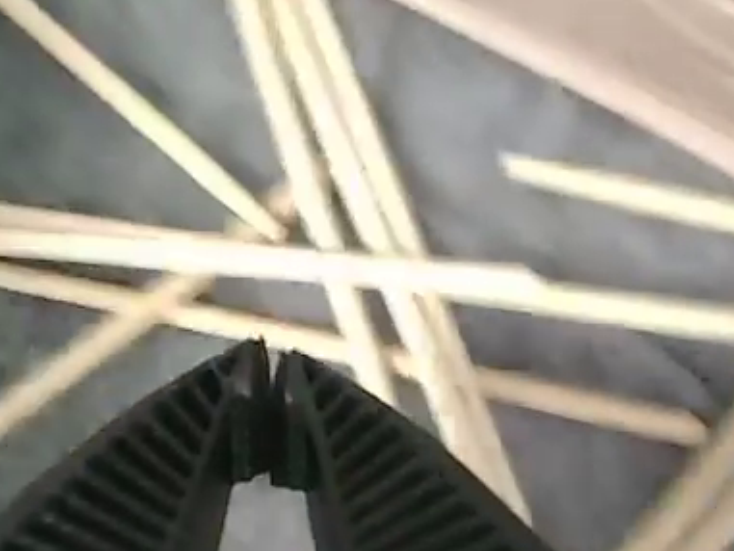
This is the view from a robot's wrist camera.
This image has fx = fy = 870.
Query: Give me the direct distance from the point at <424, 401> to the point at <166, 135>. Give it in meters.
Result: 0.079 m.
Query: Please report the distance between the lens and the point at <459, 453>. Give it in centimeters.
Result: 17.0 cm.
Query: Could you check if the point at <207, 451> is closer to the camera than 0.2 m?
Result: Yes.
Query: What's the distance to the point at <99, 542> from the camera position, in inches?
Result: 3.5 in.
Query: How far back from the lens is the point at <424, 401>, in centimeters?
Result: 18.0 cm.
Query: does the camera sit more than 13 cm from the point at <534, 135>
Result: Yes.
